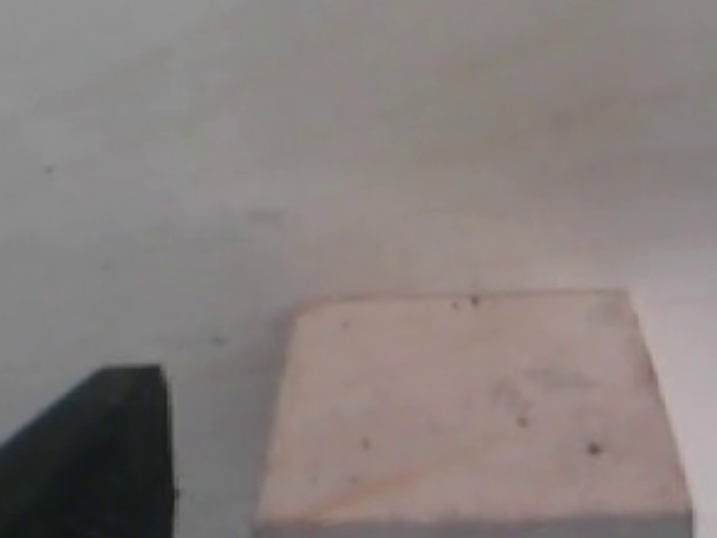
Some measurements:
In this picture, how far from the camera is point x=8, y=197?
Point x=8, y=197 sits about 14.0 cm away.
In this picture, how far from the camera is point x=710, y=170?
Point x=710, y=170 sits about 13.5 cm away.
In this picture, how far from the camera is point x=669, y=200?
Point x=669, y=200 sits about 13.7 cm away.
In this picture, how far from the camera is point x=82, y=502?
Point x=82, y=502 sits about 10.0 cm away.
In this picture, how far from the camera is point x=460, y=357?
Point x=460, y=357 sits about 13.2 cm away.
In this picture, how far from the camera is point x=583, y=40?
Point x=583, y=40 sits about 12.8 cm away.
